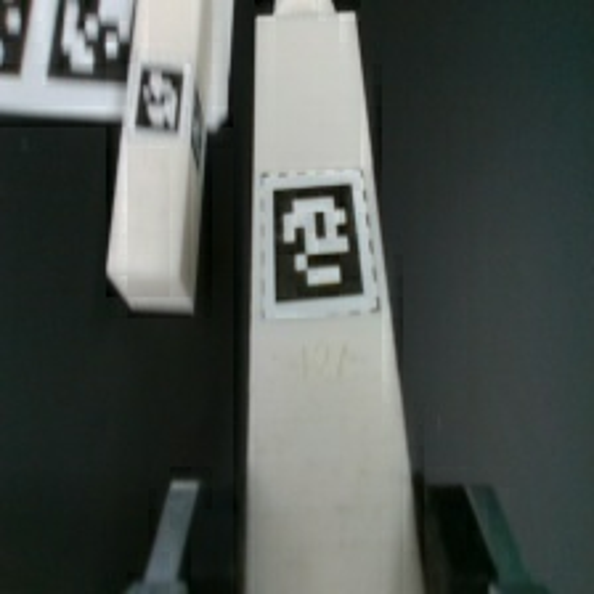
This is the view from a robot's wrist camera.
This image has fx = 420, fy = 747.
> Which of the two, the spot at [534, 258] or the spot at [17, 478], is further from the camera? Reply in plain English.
It would be the spot at [534, 258].
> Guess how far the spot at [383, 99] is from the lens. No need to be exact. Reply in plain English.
Looks like 232 mm.
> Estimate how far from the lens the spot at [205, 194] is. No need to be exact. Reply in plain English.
It's roughly 217 mm from the lens.
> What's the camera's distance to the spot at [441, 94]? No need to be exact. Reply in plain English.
Roughly 234 mm.
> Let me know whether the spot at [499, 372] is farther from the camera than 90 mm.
Yes
